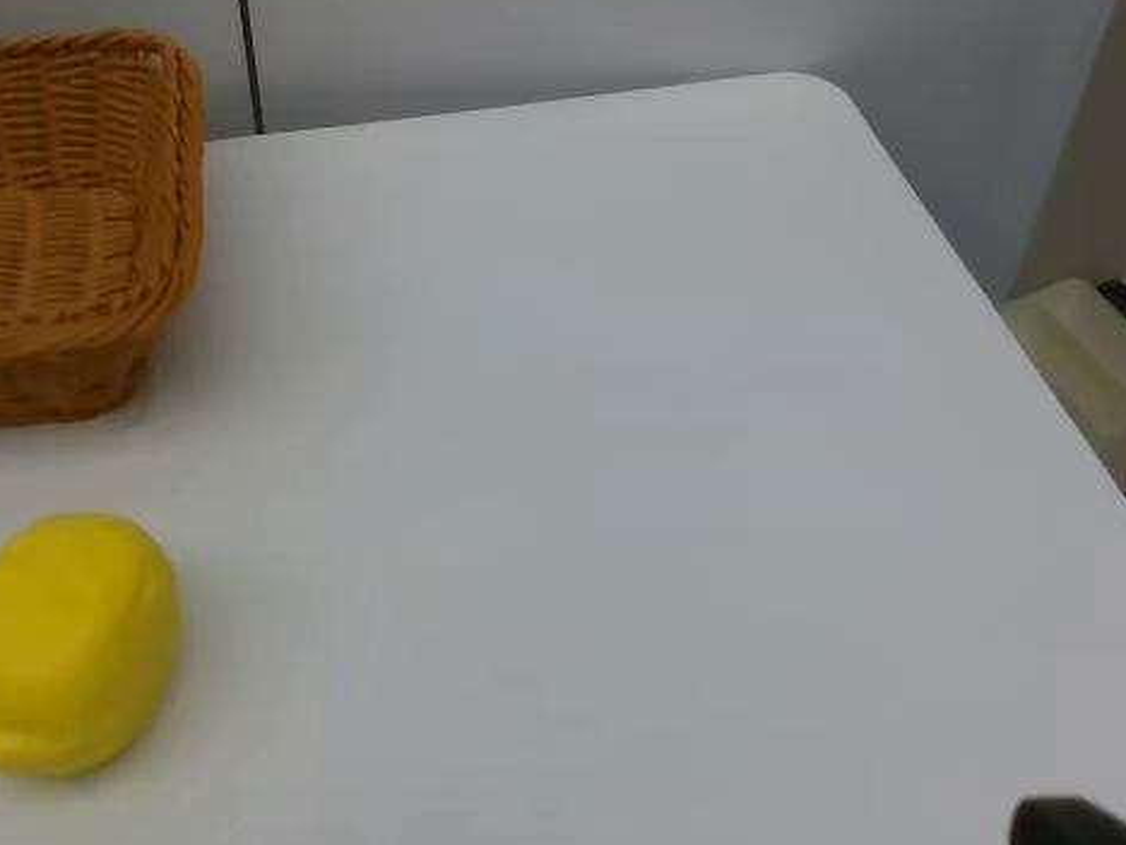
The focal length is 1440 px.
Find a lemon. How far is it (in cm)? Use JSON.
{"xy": [63, 646], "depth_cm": 40.2}
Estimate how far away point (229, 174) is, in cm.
65.9
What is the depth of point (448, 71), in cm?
70.3
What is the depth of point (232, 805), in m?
0.425
